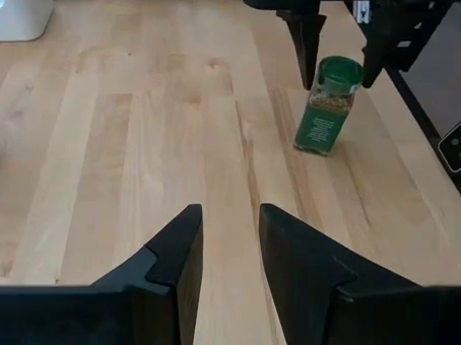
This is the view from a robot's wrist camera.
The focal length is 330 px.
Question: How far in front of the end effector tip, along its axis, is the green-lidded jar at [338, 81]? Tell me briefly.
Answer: Approx. 22.4 centimetres.

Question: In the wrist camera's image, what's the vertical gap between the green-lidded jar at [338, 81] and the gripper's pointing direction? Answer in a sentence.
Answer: That's 2.5 centimetres up, gripper frame.

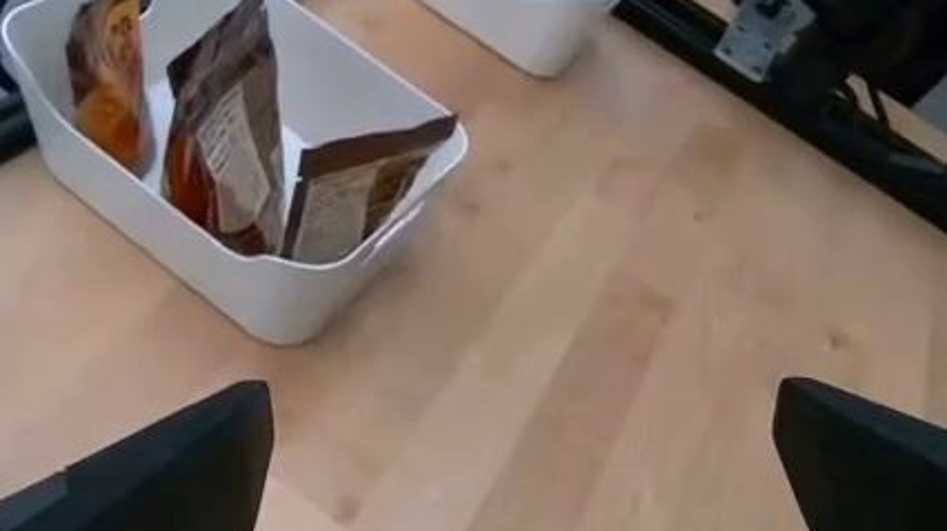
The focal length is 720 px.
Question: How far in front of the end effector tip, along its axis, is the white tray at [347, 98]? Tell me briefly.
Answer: Approx. 32.6 centimetres.

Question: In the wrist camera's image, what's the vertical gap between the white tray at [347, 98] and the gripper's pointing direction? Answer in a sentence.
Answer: That's 2.2 centimetres up, gripper frame.

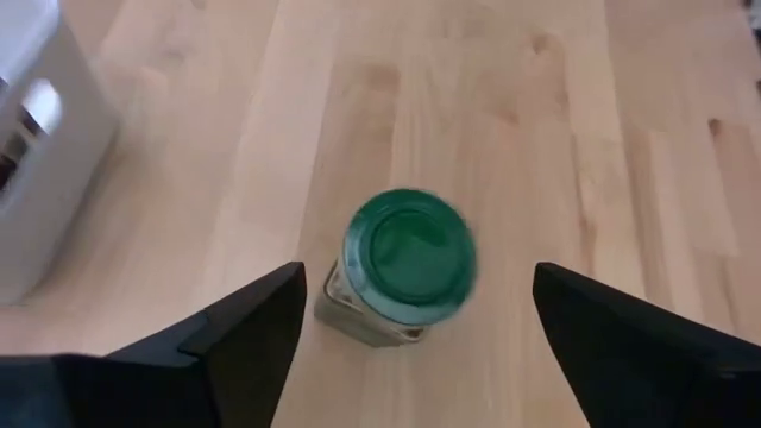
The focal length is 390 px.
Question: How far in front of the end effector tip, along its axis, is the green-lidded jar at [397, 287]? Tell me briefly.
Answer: Approx. 0.6 centimetres.

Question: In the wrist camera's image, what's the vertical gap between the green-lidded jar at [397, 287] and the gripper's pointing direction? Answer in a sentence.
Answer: That's 0.4 centimetres down, gripper frame.

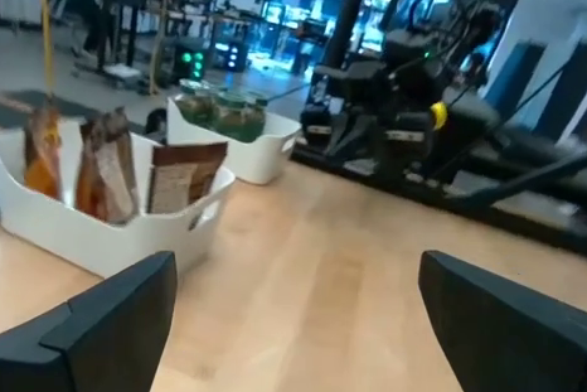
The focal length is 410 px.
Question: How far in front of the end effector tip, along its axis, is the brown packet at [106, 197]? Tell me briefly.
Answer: Approx. 20.5 centimetres.

